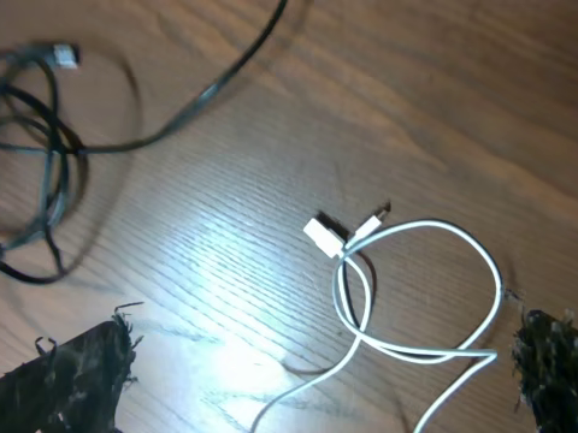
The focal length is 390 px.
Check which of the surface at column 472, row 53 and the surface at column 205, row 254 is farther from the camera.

surface at column 205, row 254

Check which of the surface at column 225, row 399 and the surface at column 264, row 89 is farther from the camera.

surface at column 225, row 399

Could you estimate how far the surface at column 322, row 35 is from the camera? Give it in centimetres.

24.0

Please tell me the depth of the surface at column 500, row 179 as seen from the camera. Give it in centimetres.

23.2

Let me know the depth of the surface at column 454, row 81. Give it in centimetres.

22.8

